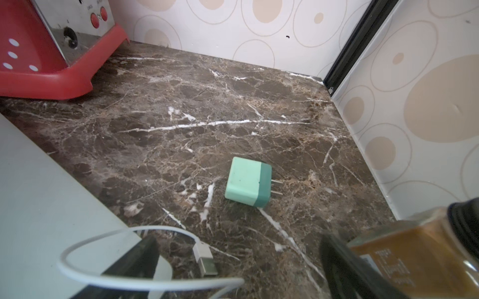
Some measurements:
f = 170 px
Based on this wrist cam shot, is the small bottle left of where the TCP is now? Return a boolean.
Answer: false
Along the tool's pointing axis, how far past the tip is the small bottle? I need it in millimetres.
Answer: approximately 10 mm
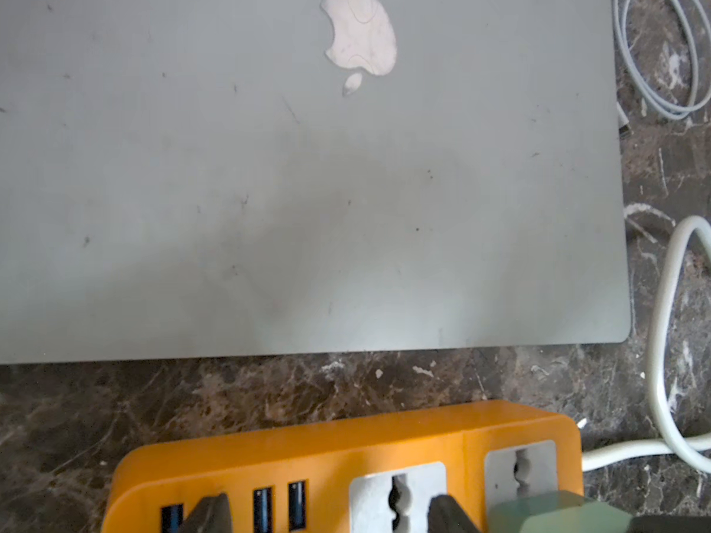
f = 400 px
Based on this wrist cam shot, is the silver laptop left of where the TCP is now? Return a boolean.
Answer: true
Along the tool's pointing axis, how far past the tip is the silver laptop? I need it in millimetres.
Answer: approximately 46 mm
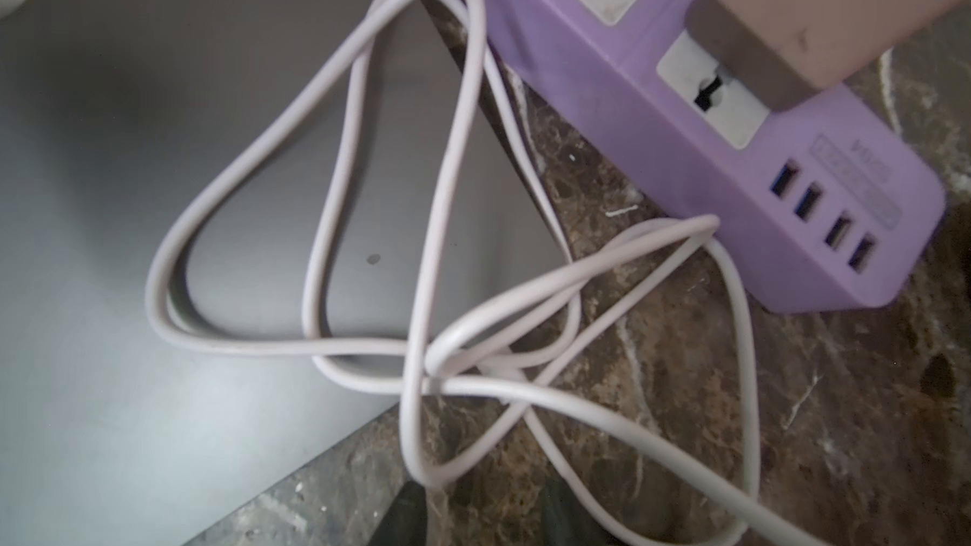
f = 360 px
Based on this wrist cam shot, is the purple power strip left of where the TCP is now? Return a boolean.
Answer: false
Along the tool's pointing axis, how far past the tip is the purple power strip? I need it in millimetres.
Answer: approximately 40 mm
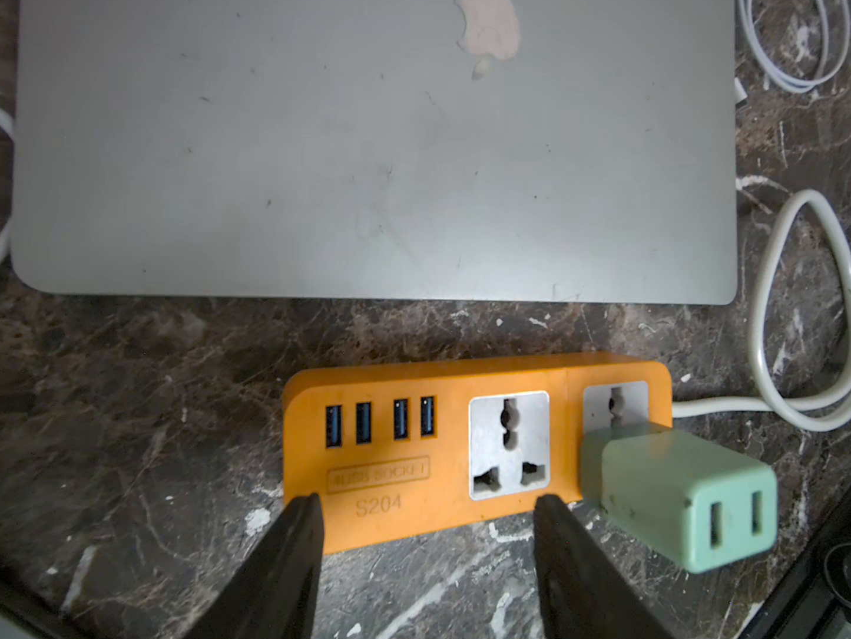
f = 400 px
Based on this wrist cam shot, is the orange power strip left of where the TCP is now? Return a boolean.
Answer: true
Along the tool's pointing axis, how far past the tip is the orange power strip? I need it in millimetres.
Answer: approximately 31 mm
